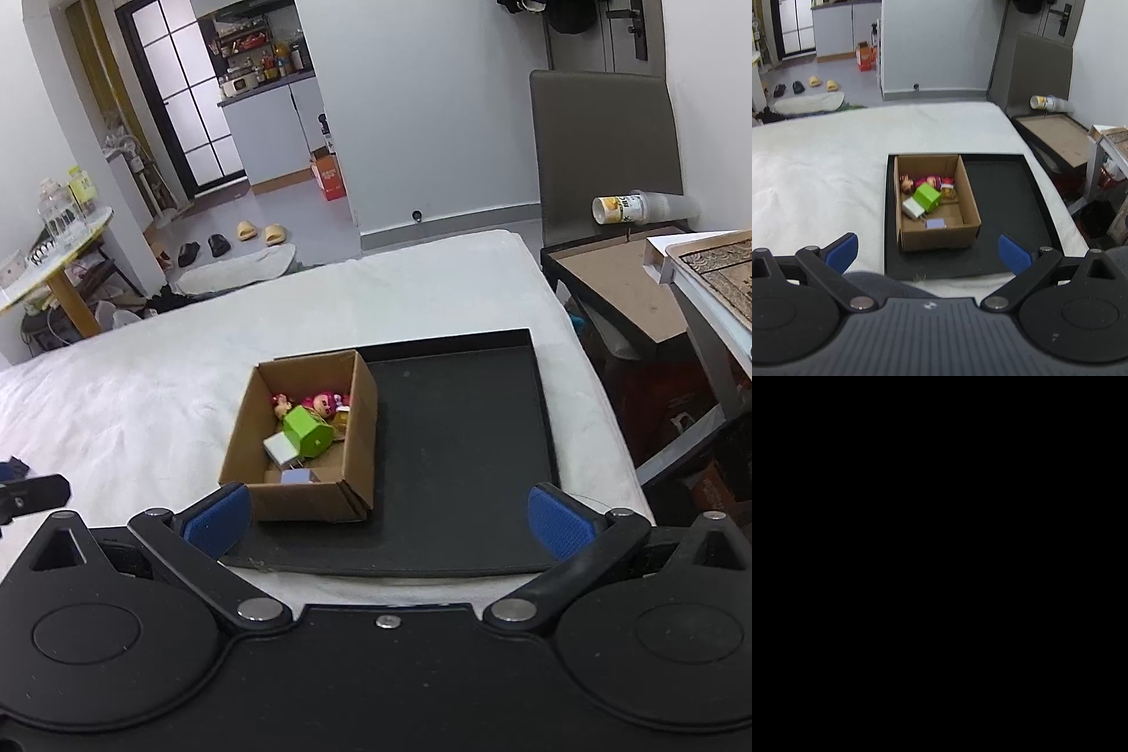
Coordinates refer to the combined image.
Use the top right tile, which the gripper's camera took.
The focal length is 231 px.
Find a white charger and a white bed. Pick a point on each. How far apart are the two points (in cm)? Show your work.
White charger: at (913, 208), depth ≈ 48.8 cm
White bed: at (808, 172), depth ≈ 58.3 cm
Offset across the image ≈ 31.5 cm
Depth offset = 58.3 − 48.8 = 9.5 cm
Straight-line distance = √(offset across the image² + depth offset²) = √(31.5² + 9.5²) = 32.9 cm
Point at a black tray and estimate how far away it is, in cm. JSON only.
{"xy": [1009, 209], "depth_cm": 54.8}
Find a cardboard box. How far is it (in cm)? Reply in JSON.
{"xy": [935, 203], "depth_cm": 49.3}
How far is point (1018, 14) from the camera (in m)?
1.18
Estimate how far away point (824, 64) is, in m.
2.21
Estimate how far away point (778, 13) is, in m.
1.88
